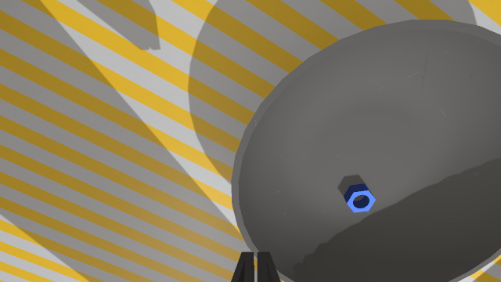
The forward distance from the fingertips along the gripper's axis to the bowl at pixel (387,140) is 0.071 meters.
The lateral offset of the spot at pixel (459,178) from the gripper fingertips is 0.102 meters right.
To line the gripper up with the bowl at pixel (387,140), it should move 0.065 meters right and 0.009 meters up.
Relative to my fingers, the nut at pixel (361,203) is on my right.
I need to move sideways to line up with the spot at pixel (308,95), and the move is 0.023 meters right.
